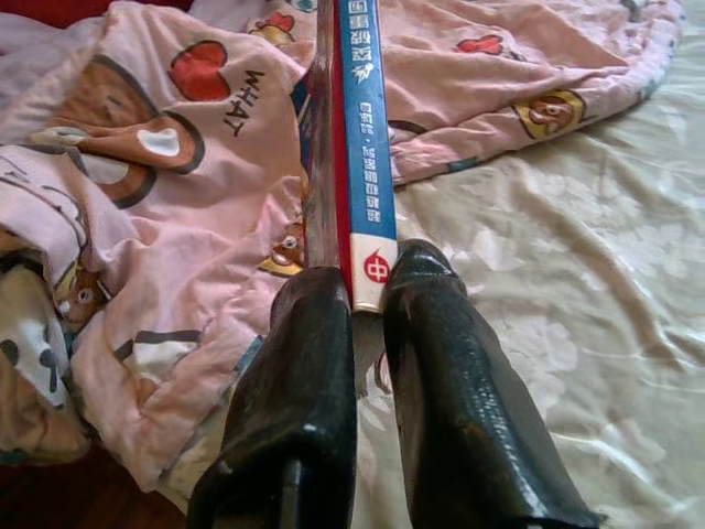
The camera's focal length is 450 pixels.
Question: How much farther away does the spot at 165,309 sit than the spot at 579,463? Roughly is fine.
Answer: 0.07 m.

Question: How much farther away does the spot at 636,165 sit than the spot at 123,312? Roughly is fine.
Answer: 0.10 m.

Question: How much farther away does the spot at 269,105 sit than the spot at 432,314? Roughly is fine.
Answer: 0.39 m.

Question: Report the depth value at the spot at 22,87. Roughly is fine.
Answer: 0.48 m.

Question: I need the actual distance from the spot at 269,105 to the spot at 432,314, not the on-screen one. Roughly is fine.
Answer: 0.44 m.

